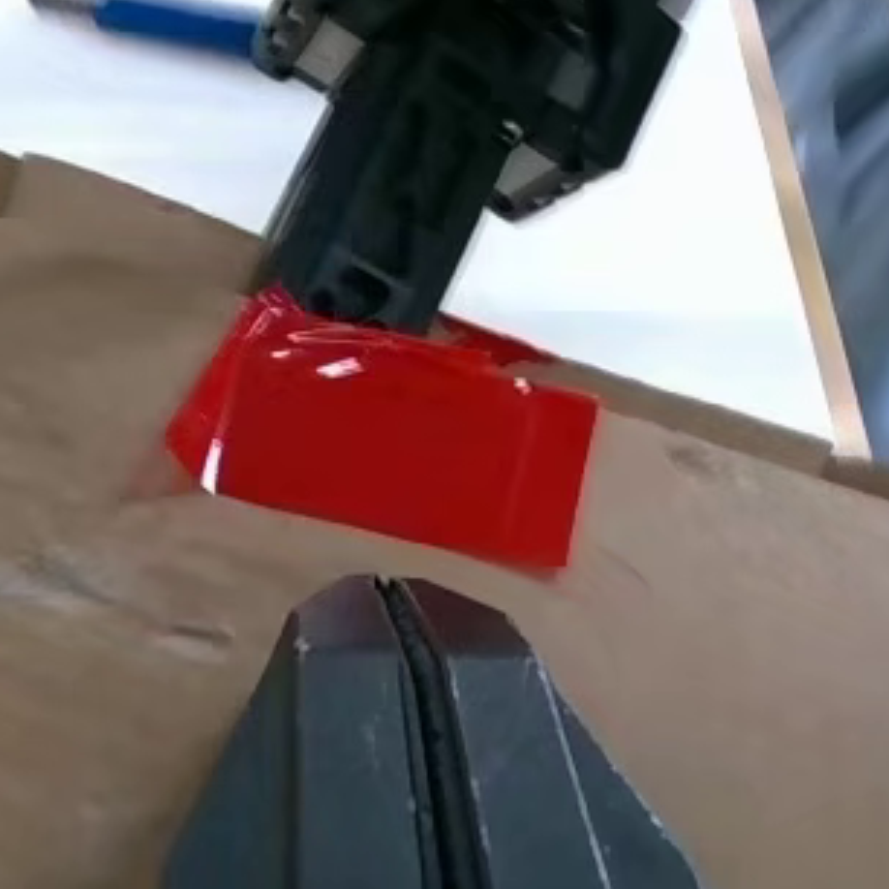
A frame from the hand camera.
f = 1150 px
1. Which way should the gripper drift, left or right, to bump into the slim blue cutter?
Left.
2. Should the operator aim the camera further right or left to frame the slim blue cutter in the middle?
Left.
3. Which of the slim blue cutter or the tape would a wiper moving upward from the image's bottom border reach sooner?
The tape.
